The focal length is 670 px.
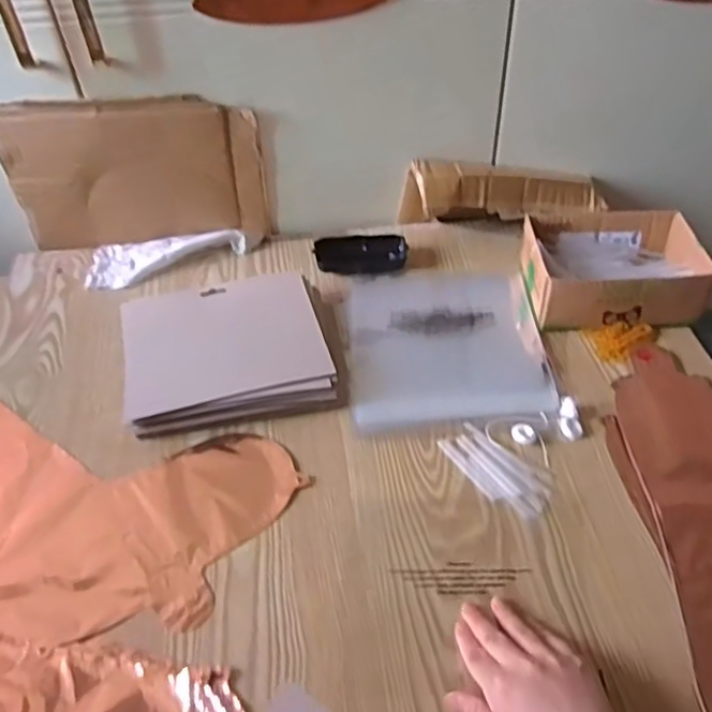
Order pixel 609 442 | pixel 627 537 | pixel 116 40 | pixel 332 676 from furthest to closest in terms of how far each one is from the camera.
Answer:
pixel 116 40 → pixel 609 442 → pixel 627 537 → pixel 332 676

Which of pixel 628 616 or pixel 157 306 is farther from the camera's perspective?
pixel 157 306

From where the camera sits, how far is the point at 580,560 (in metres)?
0.55

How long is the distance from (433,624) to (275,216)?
0.55 meters

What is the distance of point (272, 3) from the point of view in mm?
689

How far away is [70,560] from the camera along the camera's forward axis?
565 mm

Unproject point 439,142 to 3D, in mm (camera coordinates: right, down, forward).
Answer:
(105, -268, 844)

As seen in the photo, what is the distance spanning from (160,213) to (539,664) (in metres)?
0.67

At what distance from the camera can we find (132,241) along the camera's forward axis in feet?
2.83

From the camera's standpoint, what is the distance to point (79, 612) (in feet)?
1.75

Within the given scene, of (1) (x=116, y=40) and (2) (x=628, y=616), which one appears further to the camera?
(1) (x=116, y=40)

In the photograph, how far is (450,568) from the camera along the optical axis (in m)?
0.54

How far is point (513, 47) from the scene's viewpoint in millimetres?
778

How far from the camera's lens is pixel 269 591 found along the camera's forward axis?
54.0 centimetres

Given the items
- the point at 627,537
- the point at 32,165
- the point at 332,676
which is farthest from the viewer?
the point at 32,165

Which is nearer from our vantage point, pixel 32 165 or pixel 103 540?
pixel 103 540

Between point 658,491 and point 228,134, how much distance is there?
59.5 cm

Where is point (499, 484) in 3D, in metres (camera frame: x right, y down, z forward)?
(0.131, 0.117, 0.598)

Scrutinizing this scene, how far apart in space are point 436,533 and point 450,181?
44.7cm

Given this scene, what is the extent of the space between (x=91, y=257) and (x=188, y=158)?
0.18 meters

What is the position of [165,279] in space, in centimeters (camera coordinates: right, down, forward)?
(-22.6, -9.1, 81.9)

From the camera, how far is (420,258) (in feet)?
2.74

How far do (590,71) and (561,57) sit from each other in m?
0.04
